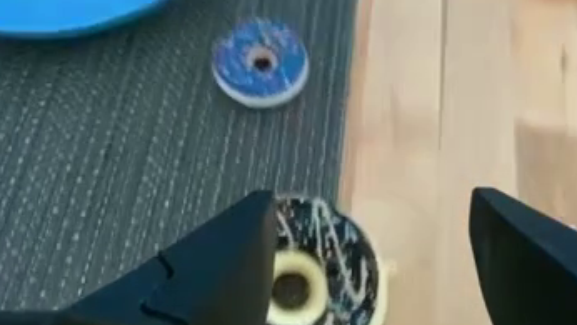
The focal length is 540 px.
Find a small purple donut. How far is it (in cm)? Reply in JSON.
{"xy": [260, 57], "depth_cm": 28.8}
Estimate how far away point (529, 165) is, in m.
0.30
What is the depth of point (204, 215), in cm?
25.7
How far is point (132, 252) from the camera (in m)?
0.24
